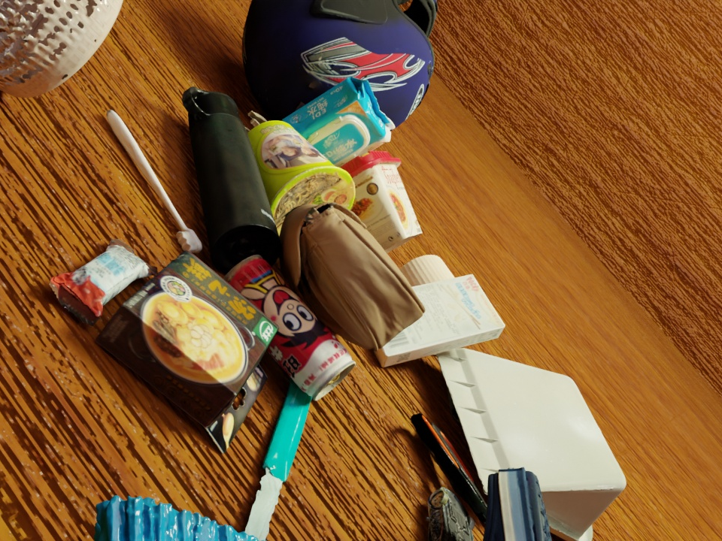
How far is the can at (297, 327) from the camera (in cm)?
61.4
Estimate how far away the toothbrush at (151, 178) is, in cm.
66.4
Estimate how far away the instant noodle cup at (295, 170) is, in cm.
80.6
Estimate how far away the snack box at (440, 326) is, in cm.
80.6
